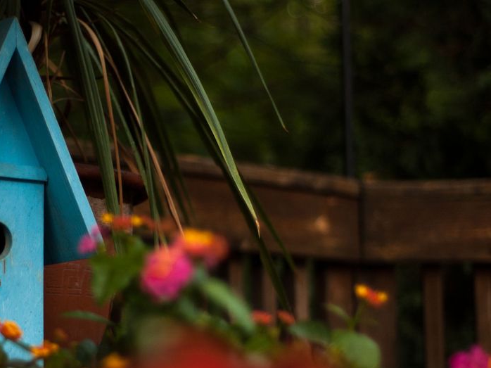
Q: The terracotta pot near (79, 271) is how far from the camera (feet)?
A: 4.8
